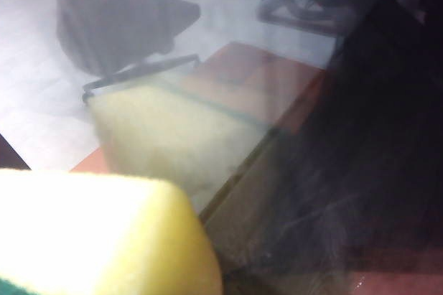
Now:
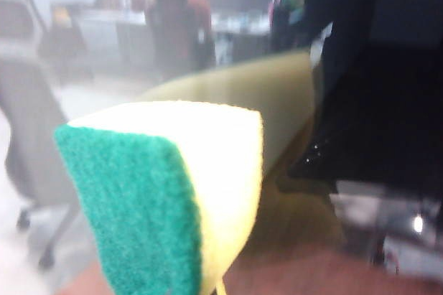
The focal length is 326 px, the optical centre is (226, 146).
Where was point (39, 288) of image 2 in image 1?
[69, 123]
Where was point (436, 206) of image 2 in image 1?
out of view
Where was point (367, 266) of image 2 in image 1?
out of view
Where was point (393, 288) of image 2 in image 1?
out of view
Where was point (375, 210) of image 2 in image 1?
out of view
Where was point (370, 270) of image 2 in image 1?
out of view
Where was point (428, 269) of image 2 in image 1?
out of view
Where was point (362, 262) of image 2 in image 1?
out of view
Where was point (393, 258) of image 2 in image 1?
out of view
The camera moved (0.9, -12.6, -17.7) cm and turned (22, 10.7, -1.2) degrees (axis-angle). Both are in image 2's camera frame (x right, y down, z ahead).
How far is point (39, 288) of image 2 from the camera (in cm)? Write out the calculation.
In image 1: (69, 123)
Lens distortion: small
With the camera's turn undone = (69, 123) rotated by (-22, -10.7, 1.2) degrees = (-26, 253)
Shift in x = -26 - 39 = -65 px
Pixels from centre = -26 - 226 = -252 px
Depth = (focal length * move right - pixels from centre * move ahead) / shift = (326 * 0.9 - (-252) * (-17.7)) / (-65) = (293.4 - 4460.4) / (-65) = -4167 / (-65) = 64.1 cm
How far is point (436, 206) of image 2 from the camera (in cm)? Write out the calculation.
In image 1: out of view, so can't triangulate
Depth by eye ~ 81.5 cm
